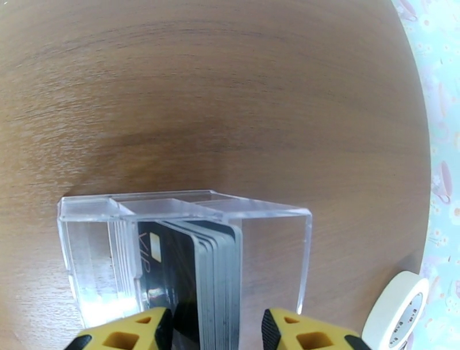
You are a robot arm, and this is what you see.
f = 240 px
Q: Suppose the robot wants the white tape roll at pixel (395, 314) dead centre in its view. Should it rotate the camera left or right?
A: right
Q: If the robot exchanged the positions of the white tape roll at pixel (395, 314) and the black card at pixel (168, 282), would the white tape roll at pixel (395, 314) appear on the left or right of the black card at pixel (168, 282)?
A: left
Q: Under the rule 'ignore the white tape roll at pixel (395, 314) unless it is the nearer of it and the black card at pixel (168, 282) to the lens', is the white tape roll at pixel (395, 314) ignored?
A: yes
